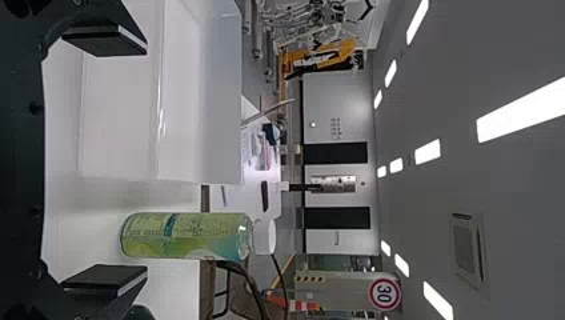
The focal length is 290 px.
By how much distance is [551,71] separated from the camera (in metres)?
2.134

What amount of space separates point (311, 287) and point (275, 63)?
527.8 centimetres

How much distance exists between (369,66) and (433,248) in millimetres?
7062

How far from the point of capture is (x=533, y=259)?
234.1 centimetres

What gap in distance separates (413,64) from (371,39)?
2298 millimetres

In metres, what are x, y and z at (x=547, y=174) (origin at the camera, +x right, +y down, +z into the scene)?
(1.977, 0.117, 2.184)

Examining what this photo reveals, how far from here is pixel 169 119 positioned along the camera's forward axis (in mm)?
463

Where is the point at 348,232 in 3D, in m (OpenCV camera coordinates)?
(2.022, 2.441, 9.535)

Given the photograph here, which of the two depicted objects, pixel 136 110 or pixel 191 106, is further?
pixel 191 106

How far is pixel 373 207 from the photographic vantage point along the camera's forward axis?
9.460 metres

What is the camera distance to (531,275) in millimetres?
2379

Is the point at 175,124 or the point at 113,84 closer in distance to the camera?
the point at 113,84

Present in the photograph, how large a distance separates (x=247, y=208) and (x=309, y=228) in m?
8.851

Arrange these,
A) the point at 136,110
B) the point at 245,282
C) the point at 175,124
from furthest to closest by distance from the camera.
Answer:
the point at 245,282
the point at 175,124
the point at 136,110

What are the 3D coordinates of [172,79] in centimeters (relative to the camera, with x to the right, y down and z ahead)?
(-18.8, -13.0, 47.2)

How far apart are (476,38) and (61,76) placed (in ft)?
13.000

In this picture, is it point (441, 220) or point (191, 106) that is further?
point (441, 220)

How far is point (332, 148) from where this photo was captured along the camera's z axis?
9.876 m

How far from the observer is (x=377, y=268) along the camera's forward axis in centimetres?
926.9

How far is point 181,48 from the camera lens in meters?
0.503

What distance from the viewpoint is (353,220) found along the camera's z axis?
9.547m

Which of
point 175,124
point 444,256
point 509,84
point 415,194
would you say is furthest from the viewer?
point 415,194

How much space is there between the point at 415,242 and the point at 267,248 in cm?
600.9
